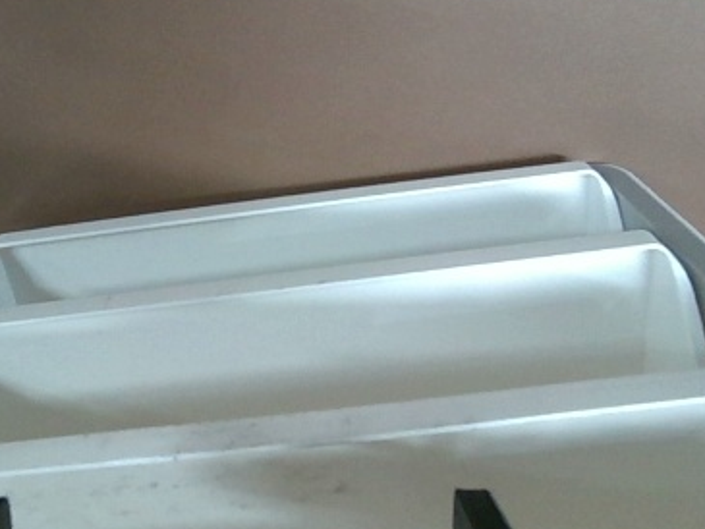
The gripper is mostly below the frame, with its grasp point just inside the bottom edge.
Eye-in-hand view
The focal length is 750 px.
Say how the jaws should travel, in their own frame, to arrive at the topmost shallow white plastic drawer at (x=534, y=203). right: 11.0 centimeters, up: 5.9 centimeters, forward: 13.9 centimeters
